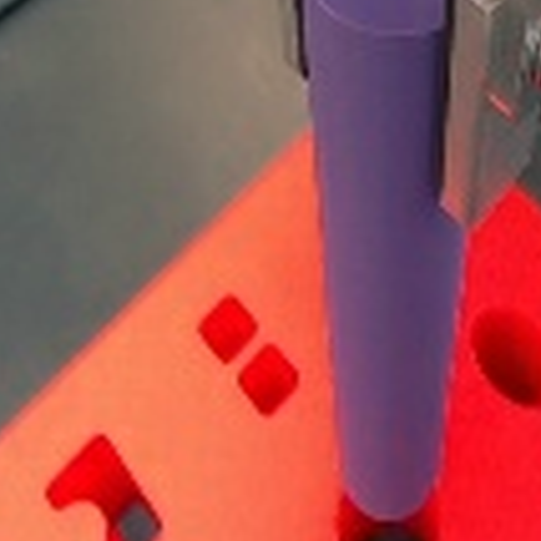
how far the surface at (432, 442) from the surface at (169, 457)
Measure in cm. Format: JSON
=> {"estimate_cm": 12.5}
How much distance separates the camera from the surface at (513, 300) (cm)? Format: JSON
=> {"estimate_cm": 29.9}
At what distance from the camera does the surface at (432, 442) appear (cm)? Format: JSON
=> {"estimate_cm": 19.6}
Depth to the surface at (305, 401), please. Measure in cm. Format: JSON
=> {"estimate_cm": 29.4}
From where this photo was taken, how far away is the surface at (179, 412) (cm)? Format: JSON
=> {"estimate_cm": 30.0}
